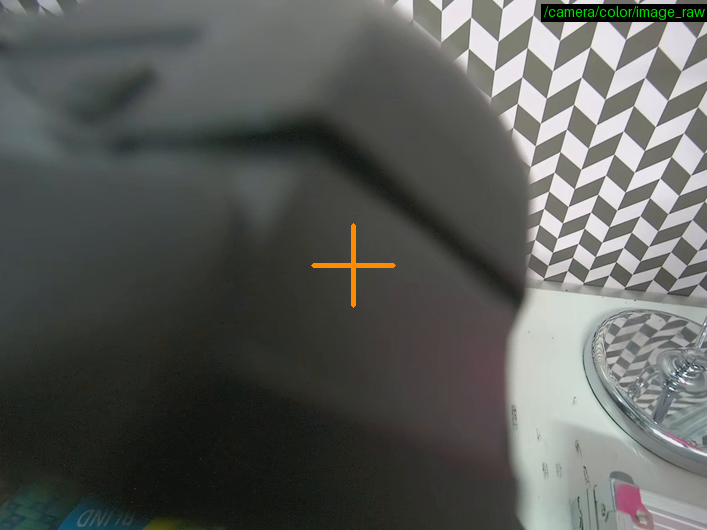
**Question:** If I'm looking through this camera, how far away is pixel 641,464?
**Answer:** It's roughly 20.9 centimeters from the lens.

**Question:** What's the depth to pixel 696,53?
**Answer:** Roughly 22.2 centimeters from the viewpoint.

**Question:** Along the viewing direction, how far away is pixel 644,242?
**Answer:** The depth is 30.2 centimeters.

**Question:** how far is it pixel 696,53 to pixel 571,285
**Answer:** About 23.2 centimeters apart.

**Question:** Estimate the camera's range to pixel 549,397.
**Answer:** That's 25.4 centimeters.

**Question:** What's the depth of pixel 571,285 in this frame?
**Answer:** Depth: 35.2 centimeters.

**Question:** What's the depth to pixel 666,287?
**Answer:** Around 32.1 centimeters.

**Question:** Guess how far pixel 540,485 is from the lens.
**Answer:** Approximately 21.0 centimeters.

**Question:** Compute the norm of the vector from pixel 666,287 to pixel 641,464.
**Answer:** I'd say 22.6 centimeters.

